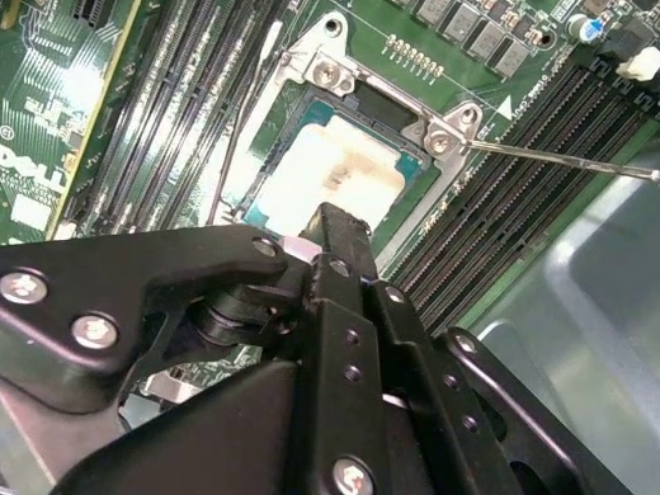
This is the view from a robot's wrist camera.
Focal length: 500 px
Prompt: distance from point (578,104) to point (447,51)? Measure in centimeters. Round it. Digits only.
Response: 5

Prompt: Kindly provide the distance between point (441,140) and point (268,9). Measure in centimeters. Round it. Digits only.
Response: 7

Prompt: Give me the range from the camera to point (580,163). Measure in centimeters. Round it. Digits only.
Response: 19

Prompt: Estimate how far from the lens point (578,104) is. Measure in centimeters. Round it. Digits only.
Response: 18

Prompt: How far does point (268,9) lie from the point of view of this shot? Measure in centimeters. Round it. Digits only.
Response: 16

